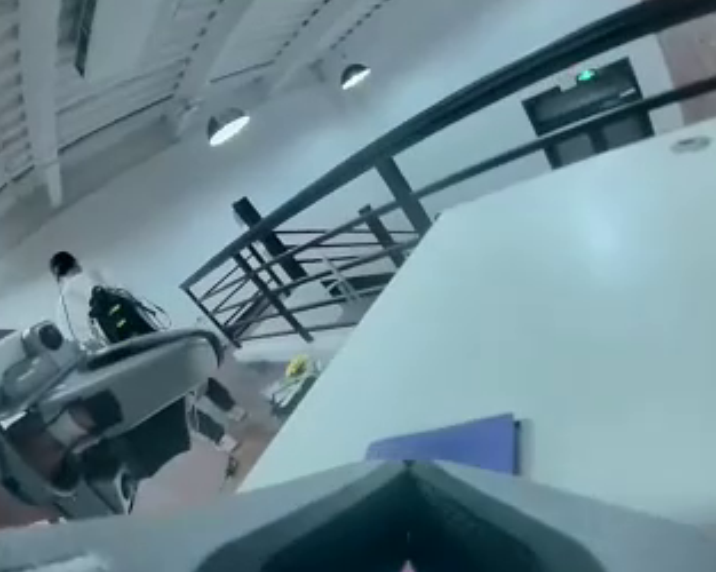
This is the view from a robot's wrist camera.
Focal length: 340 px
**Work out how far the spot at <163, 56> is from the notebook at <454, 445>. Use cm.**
around 434.5 cm

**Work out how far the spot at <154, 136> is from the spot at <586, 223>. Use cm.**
around 538.5 cm

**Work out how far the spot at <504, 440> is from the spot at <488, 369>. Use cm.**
around 9.0 cm

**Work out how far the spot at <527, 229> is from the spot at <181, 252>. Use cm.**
around 478.7 cm

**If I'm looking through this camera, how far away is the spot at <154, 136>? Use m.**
around 4.320 m

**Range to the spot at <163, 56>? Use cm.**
around 308.0 cm

